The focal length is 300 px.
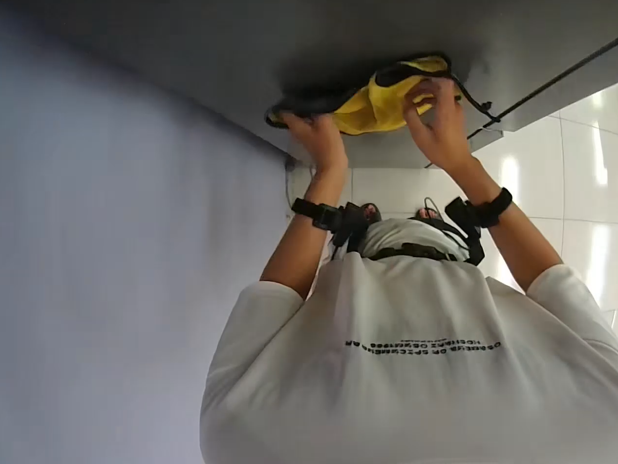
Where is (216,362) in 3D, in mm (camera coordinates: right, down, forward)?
(-104, 135, 289)

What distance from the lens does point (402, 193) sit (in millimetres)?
1581

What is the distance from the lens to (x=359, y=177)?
1.51 metres

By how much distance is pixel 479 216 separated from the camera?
1.207ft

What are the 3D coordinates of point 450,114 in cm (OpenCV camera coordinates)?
(16.6, -14.8, 31.8)

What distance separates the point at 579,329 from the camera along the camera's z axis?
0.20m

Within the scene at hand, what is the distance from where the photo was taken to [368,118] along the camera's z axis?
42.3 centimetres

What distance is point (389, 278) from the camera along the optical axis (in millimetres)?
383

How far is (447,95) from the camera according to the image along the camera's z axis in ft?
1.00

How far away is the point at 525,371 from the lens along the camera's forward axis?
0.18m

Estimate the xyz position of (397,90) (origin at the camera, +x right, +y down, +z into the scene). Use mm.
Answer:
(108, -189, 353)

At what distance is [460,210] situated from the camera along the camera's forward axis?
1.293 ft
